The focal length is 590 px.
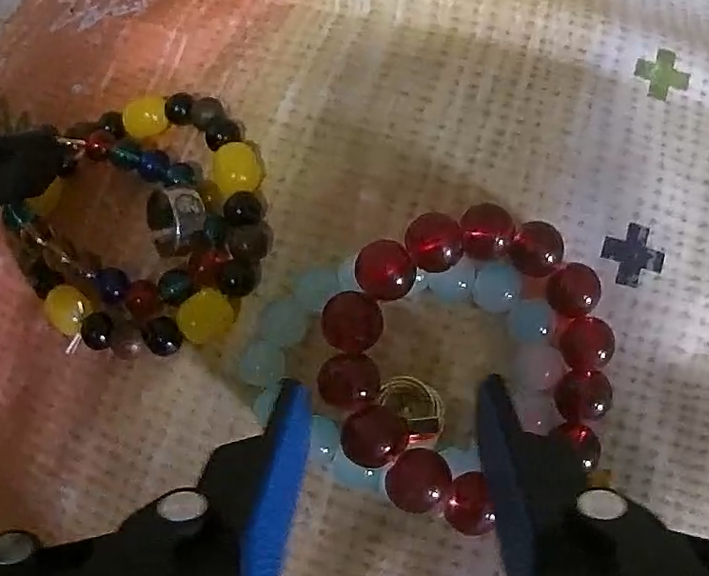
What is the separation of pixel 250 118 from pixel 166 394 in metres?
0.08

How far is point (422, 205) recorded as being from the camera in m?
0.14

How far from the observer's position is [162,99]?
16.0cm

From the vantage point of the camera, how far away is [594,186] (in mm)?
140

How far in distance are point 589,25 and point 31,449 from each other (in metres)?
0.20

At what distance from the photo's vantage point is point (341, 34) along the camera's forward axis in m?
0.16

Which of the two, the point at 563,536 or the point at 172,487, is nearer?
the point at 563,536

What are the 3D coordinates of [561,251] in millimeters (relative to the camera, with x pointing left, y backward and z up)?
(-48, -130, 8)

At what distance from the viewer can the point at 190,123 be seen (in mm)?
158

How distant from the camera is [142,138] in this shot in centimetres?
15.9

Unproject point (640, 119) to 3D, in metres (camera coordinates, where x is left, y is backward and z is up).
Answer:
(-0.079, -0.143, 0.046)

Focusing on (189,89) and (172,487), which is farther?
(189,89)

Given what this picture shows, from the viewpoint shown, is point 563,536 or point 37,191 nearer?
point 563,536

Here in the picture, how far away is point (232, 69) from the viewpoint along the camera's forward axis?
0.16 metres

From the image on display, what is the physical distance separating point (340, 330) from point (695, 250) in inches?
3.64

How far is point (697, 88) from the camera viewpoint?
0.14 meters

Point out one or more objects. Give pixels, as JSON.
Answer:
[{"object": "gold charm", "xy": [413, 407]}, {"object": "red bracelet", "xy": [470, 357]}, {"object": "multi-coloured bracelets", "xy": [156, 226]}]

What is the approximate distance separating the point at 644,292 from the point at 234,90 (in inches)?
4.90
